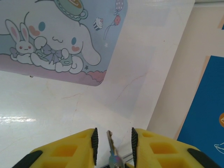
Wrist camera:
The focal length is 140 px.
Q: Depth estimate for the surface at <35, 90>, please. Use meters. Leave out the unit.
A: 0.209
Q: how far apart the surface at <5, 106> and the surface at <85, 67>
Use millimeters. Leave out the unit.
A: 124
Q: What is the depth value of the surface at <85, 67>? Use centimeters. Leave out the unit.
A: 17.2
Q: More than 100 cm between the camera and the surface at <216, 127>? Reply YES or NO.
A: NO
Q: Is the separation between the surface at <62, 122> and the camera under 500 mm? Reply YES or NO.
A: YES
